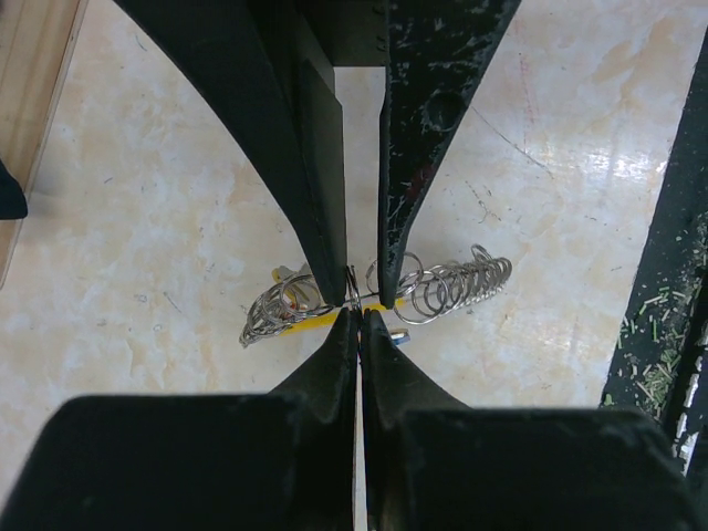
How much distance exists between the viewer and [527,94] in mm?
261

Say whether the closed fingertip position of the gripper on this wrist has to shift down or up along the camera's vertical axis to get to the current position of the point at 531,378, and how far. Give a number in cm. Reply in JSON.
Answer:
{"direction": "down", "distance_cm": 4.9}

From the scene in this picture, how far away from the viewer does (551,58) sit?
0.26 meters

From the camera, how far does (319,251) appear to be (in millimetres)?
123

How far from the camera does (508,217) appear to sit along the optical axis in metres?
0.26

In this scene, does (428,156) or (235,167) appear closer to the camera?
(428,156)

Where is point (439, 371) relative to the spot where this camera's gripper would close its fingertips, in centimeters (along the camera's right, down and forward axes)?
(4.9, 4.6, 12.1)

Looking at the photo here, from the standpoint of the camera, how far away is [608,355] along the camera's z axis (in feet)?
0.82

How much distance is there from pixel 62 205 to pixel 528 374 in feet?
1.15

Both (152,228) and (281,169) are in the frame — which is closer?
(281,169)

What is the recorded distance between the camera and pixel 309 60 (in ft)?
0.34

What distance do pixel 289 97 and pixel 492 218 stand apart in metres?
0.20

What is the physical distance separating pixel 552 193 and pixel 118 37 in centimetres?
32.5

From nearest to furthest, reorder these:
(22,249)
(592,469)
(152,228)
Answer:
(592,469), (152,228), (22,249)

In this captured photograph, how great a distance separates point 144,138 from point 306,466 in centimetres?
32.9

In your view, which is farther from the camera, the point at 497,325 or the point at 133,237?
the point at 133,237

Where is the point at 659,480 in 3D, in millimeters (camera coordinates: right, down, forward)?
(21, 15, 30)

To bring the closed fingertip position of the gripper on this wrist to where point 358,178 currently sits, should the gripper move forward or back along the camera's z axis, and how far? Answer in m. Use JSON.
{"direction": "forward", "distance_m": 0.132}

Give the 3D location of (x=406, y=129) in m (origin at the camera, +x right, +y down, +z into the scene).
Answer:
(0.009, -0.028, 0.088)

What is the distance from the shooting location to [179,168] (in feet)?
1.00

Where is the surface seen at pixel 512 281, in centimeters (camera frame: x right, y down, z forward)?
(9.3, 0.9, 26.2)

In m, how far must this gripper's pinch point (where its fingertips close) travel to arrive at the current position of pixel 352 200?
0.15

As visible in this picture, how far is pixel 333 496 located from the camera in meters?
0.06

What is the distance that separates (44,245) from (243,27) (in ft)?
1.12

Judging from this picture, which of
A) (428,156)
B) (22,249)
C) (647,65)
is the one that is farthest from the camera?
(22,249)

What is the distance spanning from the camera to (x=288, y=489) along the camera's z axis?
32mm

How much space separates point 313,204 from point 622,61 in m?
0.24
